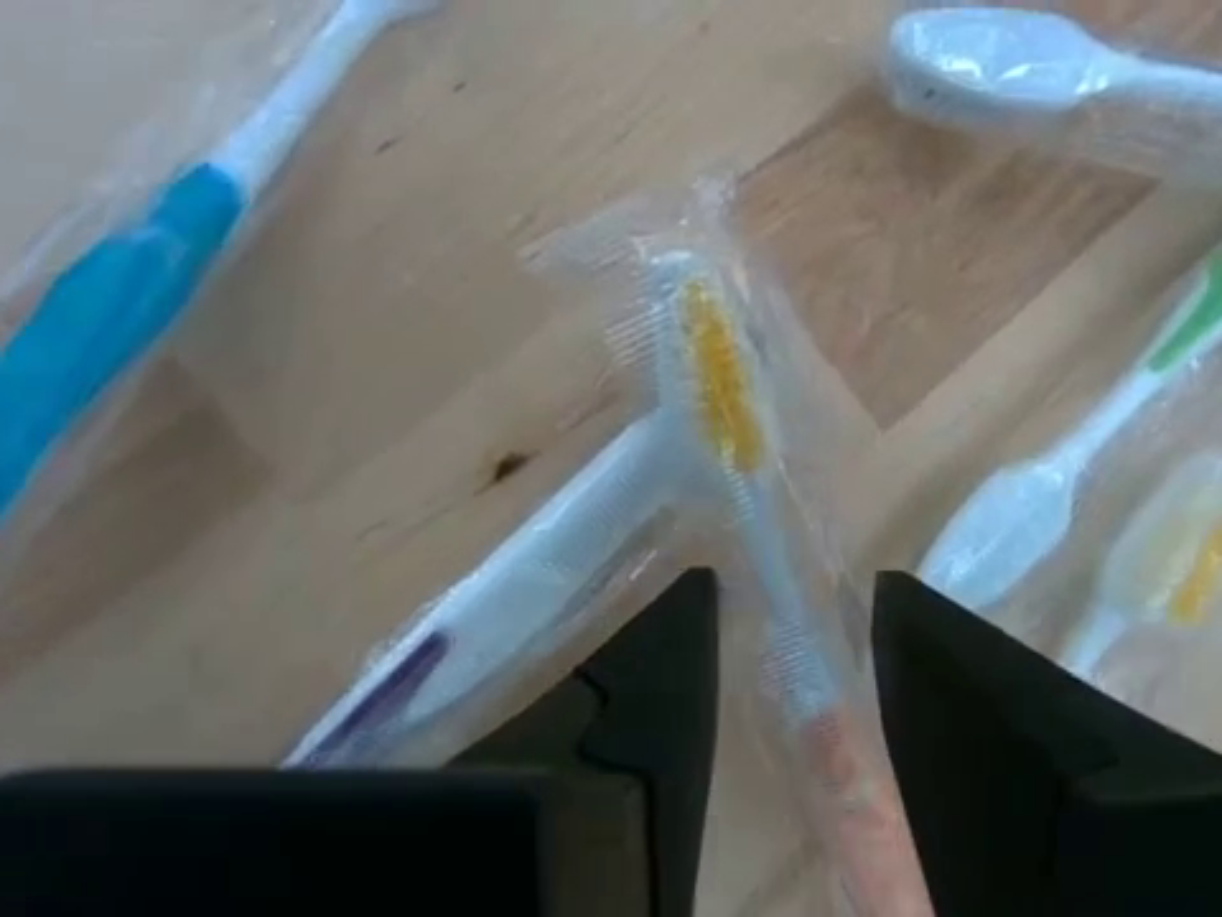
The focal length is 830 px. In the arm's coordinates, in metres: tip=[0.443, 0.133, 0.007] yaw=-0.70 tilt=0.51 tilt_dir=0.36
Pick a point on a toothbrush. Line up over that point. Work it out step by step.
Toothbrush: pixel (110, 306)
Spot straight below the gripper: (756, 590)
Offset right in the picture ≈ -0.083 m
Offset up in the picture ≈ 0.035 m
Picture right, in the arm's axes = (cos(yaw), sin(yaw)) = (cos(-0.70), sin(-0.70)) = (0.765, -0.644)
Picture up, in the arm's axes = (-sin(yaw), cos(yaw)) = (0.644, 0.765)
Move = offset right * picture right + offset up * picture up = -0.083 * (0.765, -0.644) + 0.035 * (0.644, 0.765) = (-0.041, 0.080) m
New position = tip + move = (0.443, 0.133) + (-0.041, 0.080) = (0.402, 0.213) m
Length of the move = sqrt((-0.041)^2 + 0.080^2) = 0.090 m
Lined up before moving (within 0.02 m)? 0.090 >= 0.02, so no
